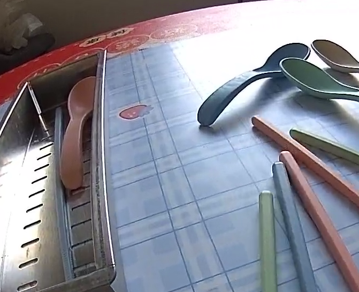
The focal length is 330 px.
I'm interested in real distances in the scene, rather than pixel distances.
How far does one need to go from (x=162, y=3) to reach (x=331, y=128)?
119.2cm

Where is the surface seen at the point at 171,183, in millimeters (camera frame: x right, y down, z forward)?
(-4, 22, 197)

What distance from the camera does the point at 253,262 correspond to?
140 mm

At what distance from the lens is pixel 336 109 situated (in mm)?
235

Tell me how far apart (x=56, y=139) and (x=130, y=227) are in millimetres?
138

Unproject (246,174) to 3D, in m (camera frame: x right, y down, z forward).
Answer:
(0.039, 0.017, 0.191)

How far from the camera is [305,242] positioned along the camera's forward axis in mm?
139

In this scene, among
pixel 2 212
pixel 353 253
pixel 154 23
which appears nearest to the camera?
pixel 353 253

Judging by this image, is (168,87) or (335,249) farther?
(168,87)

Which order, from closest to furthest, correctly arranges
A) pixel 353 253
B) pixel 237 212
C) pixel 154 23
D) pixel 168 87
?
1. pixel 353 253
2. pixel 237 212
3. pixel 168 87
4. pixel 154 23

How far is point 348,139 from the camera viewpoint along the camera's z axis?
0.202 m

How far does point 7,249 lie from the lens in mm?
185

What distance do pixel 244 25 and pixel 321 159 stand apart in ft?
1.109

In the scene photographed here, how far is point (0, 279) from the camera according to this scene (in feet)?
0.544

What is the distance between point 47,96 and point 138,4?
1.028 m

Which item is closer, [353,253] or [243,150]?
[353,253]

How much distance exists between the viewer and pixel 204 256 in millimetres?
149

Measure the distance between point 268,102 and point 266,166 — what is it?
0.268 feet

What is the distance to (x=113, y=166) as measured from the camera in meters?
0.226

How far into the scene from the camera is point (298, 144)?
0.645ft

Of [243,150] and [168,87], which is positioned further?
[168,87]

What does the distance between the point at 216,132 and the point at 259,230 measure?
0.311ft

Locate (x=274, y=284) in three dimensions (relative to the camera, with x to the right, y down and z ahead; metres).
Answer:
(0.039, 0.057, 0.124)
